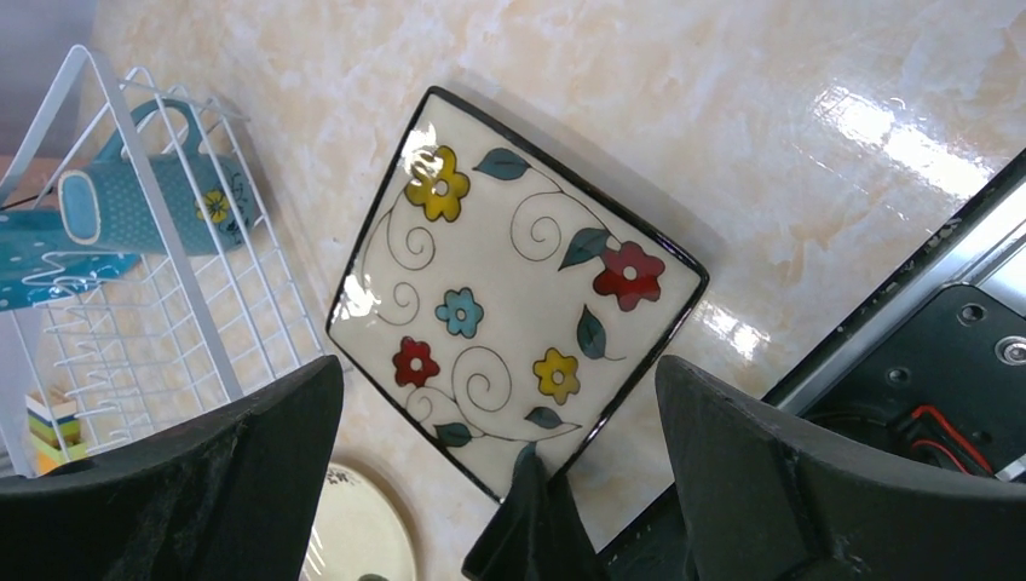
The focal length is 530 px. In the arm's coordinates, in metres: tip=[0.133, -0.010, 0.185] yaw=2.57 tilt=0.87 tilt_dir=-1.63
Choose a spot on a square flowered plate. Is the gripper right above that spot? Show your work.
Square flowered plate: at (518, 295)
Where the gripper would land: (652, 297)
Error right in the picture ≈ -0.082 m
Error up in the picture ≈ -0.005 m
Picture right, in the arm's axes = (cos(yaw), sin(yaw)) = (cos(2.57), sin(2.57)) = (-0.841, 0.541)
Picture up, in the arm's axes = (-sin(yaw), cos(yaw)) = (-0.541, -0.841)
Move = error right * picture right + error up * picture up = -0.082 * (-0.841, 0.541) + (-0.005) * (-0.541, -0.841) = (0.072, -0.040) m
Target = tip + move = (0.133, -0.010) + (0.072, -0.040) = (0.205, -0.050) m
Distance to move = sqrt(0.072^2 + (-0.040)^2) = 0.082 m
Lined up (within 0.02 m)? 0.082 >= 0.02, so no
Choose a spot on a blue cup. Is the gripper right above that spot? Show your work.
Blue cup: at (104, 208)
Where the gripper would land: (652, 297)
Error right in the picture ≈ -0.330 m
Error up in the picture ≈ 0.048 m
Picture right, in the arm's axes = (cos(yaw), sin(yaw)) = (cos(2.57), sin(2.57)) = (-0.841, 0.541)
Picture up, in the arm's axes = (-sin(yaw), cos(yaw)) = (-0.541, -0.841)
Move = error right * picture right + error up * picture up = -0.330 * (-0.841, 0.541) + 0.048 * (-0.541, -0.841) = (0.252, -0.219) m
Target = tip + move = (0.133, -0.010) + (0.252, -0.219) = (0.385, -0.229) m
Distance to move = sqrt(0.252^2 + (-0.219)^2) = 0.334 m
Lined up (within 0.02 m)? 0.334 >= 0.02, so no
